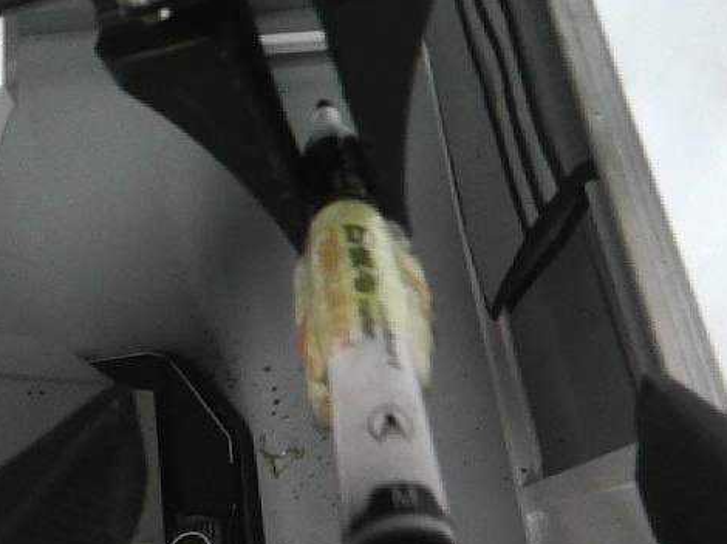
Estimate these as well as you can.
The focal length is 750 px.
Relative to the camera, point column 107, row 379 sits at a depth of 36 inches.
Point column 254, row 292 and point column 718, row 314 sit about 38 inches from each other.
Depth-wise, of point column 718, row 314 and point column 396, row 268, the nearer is point column 396, row 268.
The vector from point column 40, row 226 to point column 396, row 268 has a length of 47 inches.
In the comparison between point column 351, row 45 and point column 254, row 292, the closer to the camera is point column 351, row 45.
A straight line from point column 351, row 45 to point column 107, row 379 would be 34 inches long.
